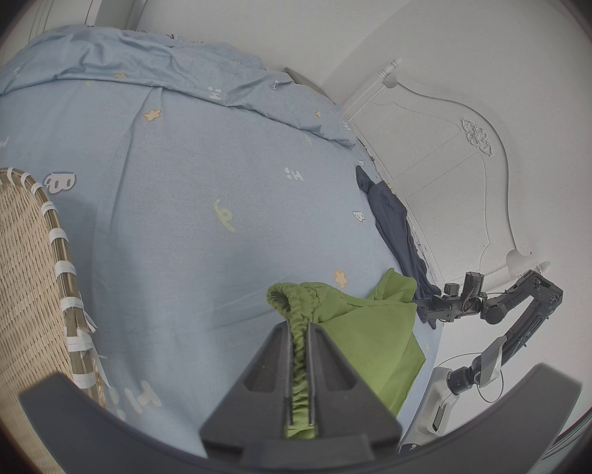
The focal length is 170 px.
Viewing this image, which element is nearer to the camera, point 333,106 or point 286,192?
point 286,192

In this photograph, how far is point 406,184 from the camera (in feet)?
2.759

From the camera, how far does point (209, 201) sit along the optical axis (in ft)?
0.740

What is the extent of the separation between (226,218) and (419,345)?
1.982ft

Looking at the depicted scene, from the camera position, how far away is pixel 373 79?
86.8 cm

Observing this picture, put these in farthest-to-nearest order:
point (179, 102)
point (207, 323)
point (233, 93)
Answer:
point (233, 93) > point (179, 102) > point (207, 323)

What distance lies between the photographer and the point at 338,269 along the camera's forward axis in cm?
32.5

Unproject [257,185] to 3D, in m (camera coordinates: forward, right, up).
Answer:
(0.293, -0.067, 0.088)

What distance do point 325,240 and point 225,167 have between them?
22.5 cm

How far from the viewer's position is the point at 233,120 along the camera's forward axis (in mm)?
335

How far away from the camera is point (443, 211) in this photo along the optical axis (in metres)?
0.704

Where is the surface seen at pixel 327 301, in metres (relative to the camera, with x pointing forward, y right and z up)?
(0.126, 0.023, -0.048)

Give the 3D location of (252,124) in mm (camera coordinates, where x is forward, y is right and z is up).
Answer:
(374, -106, 271)

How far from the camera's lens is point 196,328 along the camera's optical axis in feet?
0.503

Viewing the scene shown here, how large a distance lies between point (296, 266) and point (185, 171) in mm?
217

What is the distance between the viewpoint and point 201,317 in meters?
0.161

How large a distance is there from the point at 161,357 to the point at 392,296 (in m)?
0.407

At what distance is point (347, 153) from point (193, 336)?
2.585 ft

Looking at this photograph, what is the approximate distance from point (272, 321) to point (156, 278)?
0.142 metres

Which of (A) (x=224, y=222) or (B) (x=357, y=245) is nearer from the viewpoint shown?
(A) (x=224, y=222)

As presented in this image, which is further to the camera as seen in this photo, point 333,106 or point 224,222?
point 333,106

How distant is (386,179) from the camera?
925mm

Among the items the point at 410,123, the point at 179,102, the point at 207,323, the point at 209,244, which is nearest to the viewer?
the point at 207,323
